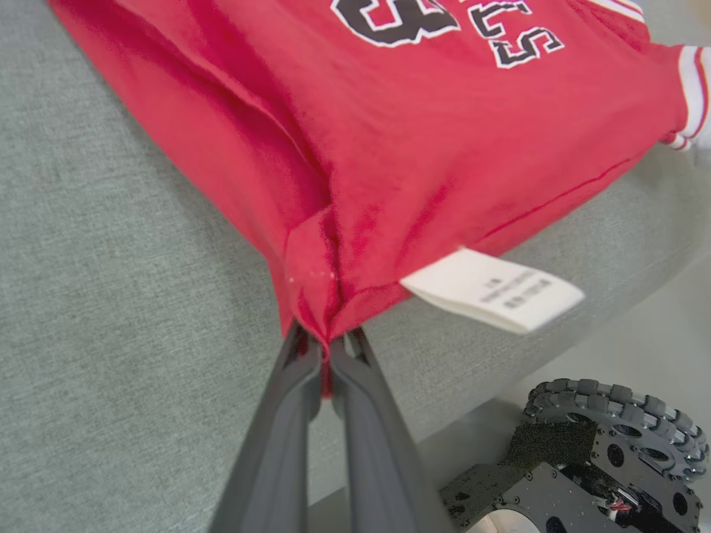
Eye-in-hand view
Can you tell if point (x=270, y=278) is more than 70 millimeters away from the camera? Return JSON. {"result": true}
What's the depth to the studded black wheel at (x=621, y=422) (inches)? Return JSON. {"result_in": 16}
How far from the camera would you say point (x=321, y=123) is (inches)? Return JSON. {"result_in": 5}
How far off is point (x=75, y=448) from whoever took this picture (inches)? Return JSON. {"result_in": 4}
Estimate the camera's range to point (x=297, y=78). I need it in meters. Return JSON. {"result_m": 0.13}
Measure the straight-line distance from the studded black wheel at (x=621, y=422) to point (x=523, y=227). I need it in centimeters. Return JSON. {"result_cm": 38}
